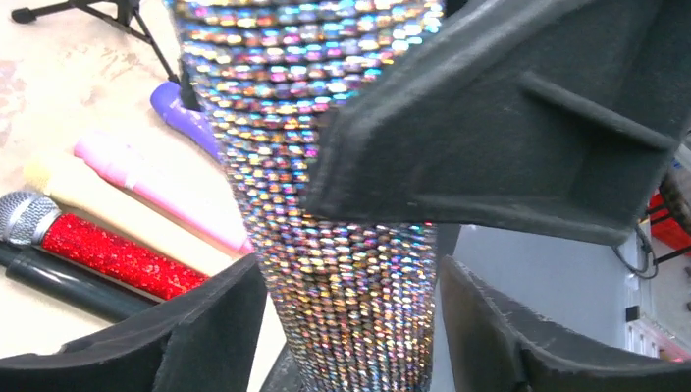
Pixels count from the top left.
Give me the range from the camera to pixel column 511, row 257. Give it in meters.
approx. 0.701 meters
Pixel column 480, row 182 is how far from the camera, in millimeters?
approx. 74 millimeters
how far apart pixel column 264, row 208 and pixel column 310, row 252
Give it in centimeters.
approx. 1.1 centimeters
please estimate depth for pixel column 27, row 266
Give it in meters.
approx. 0.396 meters
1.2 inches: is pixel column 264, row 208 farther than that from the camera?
yes
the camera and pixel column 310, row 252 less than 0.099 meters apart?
yes
